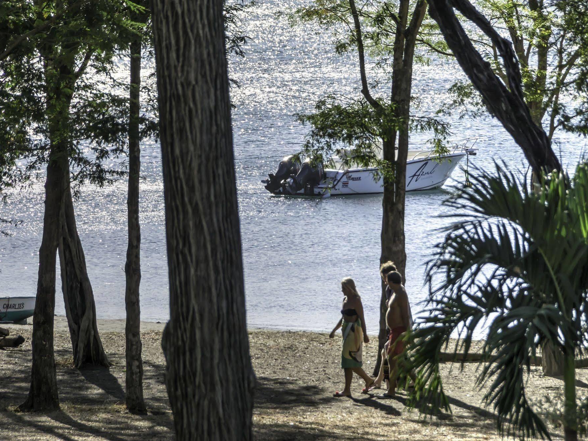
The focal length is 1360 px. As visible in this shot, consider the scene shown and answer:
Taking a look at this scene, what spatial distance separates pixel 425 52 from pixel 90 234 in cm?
4379

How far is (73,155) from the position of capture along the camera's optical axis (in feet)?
54.9

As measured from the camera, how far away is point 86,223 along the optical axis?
76968 millimetres

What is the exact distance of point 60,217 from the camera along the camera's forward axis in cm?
1715

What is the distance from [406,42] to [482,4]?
4.65 meters

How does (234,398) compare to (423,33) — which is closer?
(234,398)

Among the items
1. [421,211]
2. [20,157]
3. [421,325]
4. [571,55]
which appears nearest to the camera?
[421,325]

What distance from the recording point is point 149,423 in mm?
16223

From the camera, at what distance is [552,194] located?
853cm

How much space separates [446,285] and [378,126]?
494 inches

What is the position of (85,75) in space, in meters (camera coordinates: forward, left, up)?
(18.93, 2.90, 2.02)

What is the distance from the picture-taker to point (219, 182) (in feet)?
23.5

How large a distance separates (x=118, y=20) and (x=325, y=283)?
109 feet

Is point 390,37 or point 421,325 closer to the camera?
point 421,325

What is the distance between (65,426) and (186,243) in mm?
8635

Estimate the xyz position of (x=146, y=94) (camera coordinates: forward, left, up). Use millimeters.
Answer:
(19443, 2105, 1793)

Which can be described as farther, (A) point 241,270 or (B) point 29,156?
(B) point 29,156

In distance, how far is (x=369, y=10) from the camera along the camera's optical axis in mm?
24200

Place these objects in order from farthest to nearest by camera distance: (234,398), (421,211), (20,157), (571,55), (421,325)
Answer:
(421,211)
(571,55)
(20,157)
(421,325)
(234,398)

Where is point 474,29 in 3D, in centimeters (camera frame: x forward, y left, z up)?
(3524, -467, 495)

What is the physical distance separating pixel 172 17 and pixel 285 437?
7324 mm

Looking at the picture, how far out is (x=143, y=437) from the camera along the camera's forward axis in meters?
14.5

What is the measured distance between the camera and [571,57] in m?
24.7
